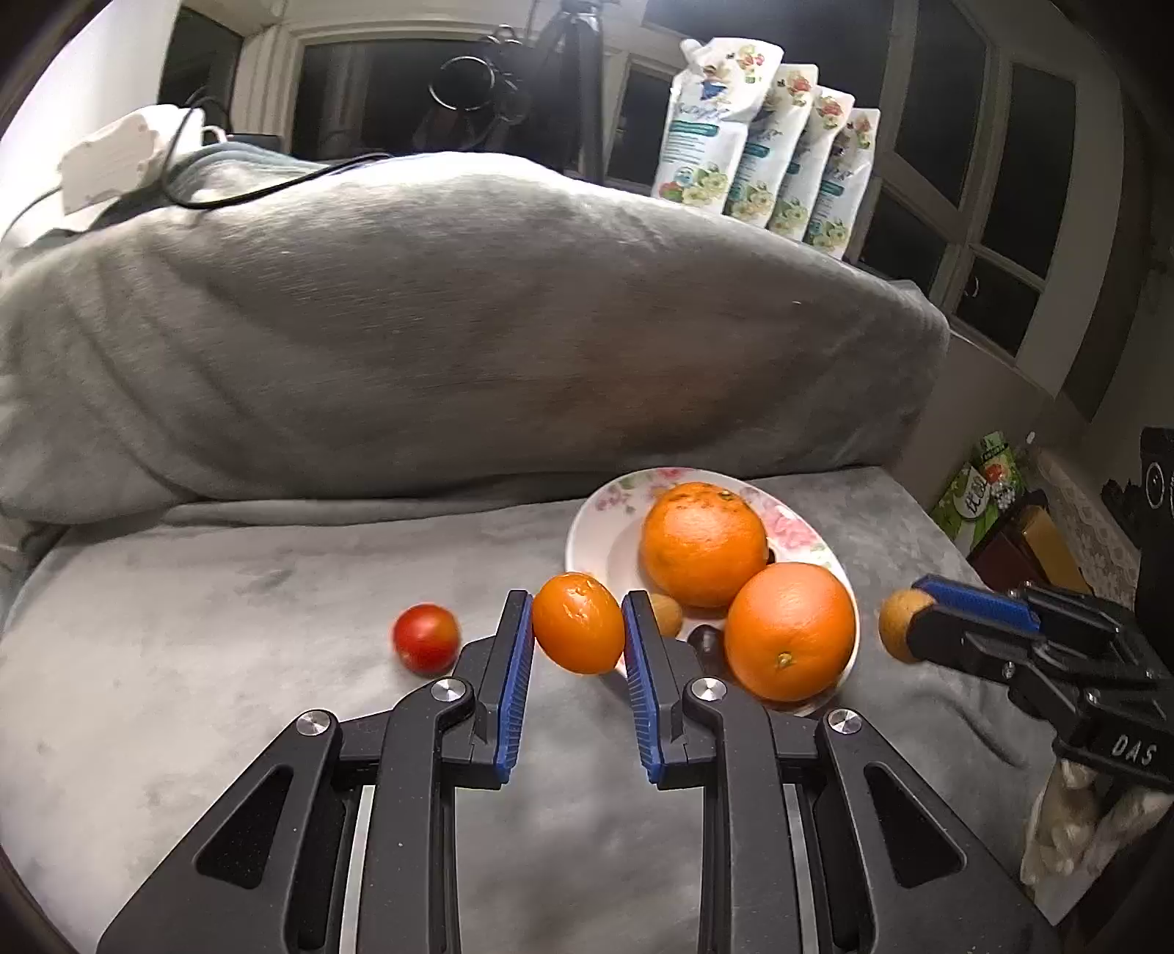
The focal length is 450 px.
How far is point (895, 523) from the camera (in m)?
0.355
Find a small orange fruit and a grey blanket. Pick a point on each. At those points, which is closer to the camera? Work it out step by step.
Small orange fruit: at (579, 623), depth: about 10.9 cm
Grey blanket: at (219, 630), depth: about 17.2 cm
Comparison: 10.9 < 17.2
Closer to the camera: small orange fruit
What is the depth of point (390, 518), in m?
0.263
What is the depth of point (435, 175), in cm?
16.7
